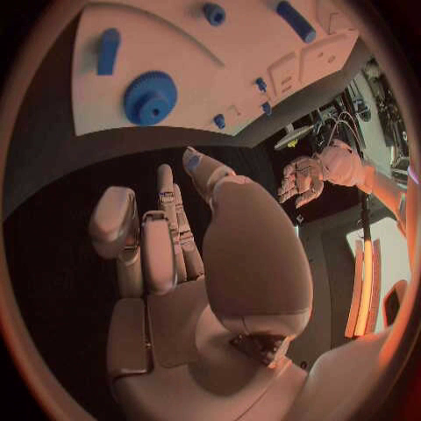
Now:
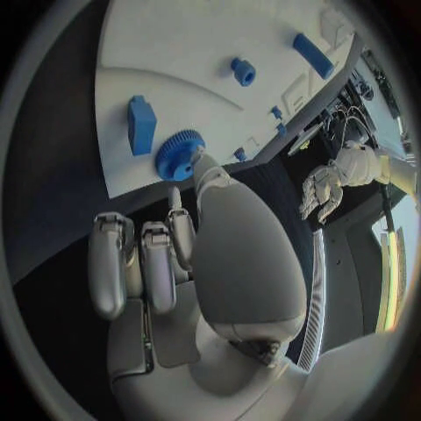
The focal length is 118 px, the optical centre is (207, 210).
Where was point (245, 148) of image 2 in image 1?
[225, 116]
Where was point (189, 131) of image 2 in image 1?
[161, 73]
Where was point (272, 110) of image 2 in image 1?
[256, 81]
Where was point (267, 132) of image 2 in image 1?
[251, 107]
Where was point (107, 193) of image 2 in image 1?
[74, 128]
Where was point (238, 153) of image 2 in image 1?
[217, 118]
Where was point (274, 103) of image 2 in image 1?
[258, 73]
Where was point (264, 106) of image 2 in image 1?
[247, 72]
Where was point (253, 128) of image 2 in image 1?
[234, 94]
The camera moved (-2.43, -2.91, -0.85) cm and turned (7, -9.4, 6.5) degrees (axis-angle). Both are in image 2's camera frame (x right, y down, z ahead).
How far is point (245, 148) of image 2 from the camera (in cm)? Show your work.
In image 1: (225, 116)
Lens distortion: too large to triangulate
Estimated depth ≈ 24.7 cm
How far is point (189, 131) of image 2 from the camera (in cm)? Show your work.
In image 1: (161, 73)
Lens distortion: too large to triangulate
Estimated depth ≈ 11.1 cm
